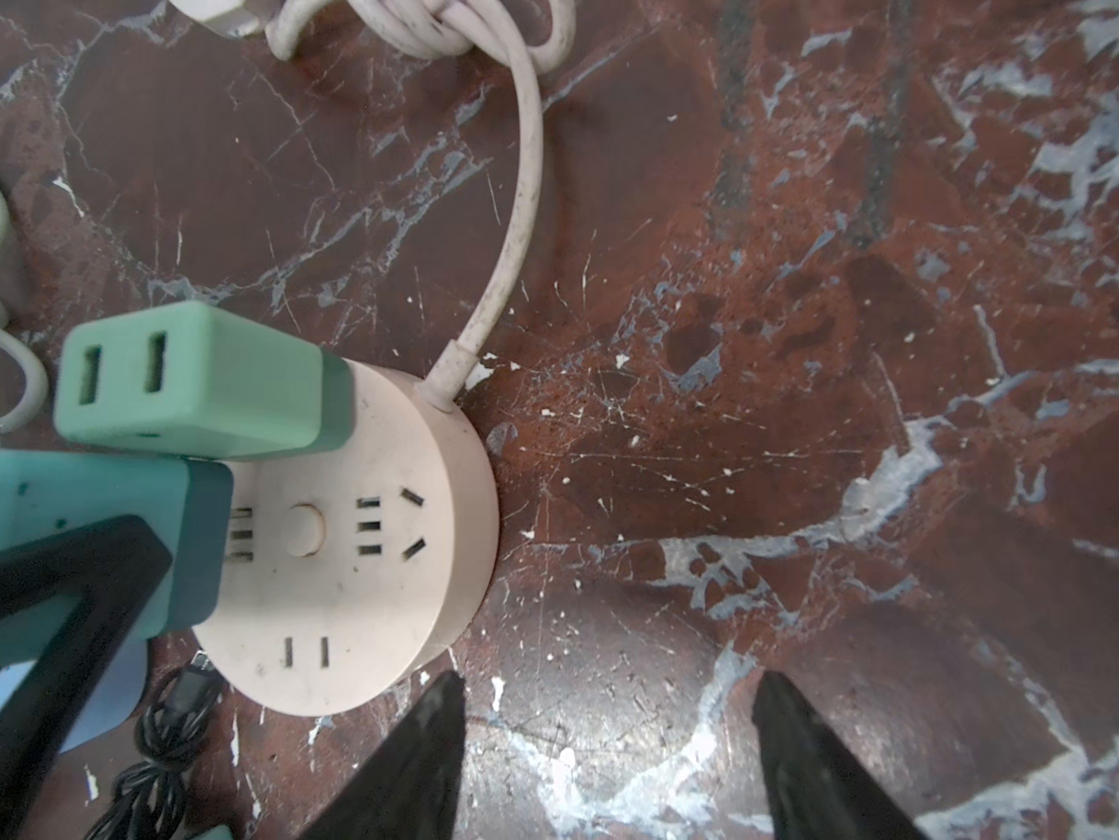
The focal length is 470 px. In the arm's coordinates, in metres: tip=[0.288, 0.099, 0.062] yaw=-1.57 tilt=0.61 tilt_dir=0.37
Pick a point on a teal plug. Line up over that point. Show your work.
Teal plug: pixel (176, 380)
Where the gripper would land: (642, 614)
Gap right in the picture ≈ -0.084 m
Gap up in the picture ≈ 0.058 m
Picture right, in the arm's axes = (cos(yaw), sin(yaw)) = (cos(-1.57), sin(-1.57)) = (0.001, -1.000)
Picture up, in the arm's axes = (-sin(yaw), cos(yaw)) = (1.000, 0.001)
Move = gap right * picture right + gap up * picture up = -0.084 * (0.001, -1.000) + 0.058 * (1.000, 0.001) = (0.058, 0.084) m
Goal = tip + move = (0.288, 0.099) + (0.058, 0.084) = (0.346, 0.183) m
Distance to move = sqrt(0.058^2 + 0.084^2) = 0.102 m
Lined up before the move (within 0.02 m)? 0.102 >= 0.02, so no
